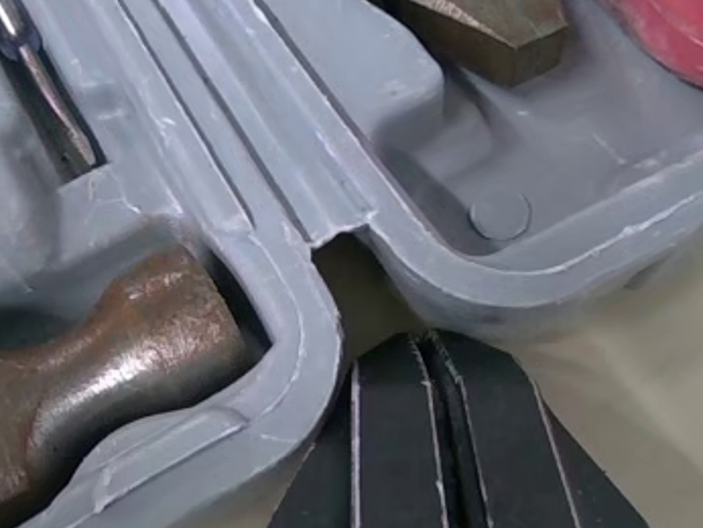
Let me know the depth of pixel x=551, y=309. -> About 84 mm
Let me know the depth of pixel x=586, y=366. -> About 103 mm
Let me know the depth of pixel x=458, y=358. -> About 90 mm
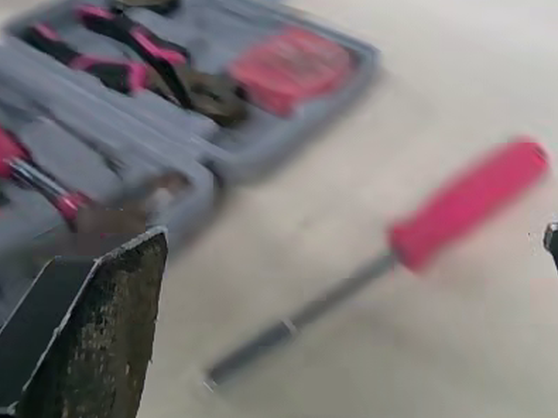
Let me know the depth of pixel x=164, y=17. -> About 348 mm
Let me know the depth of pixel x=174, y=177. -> About 232 mm
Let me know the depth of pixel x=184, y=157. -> About 237 mm
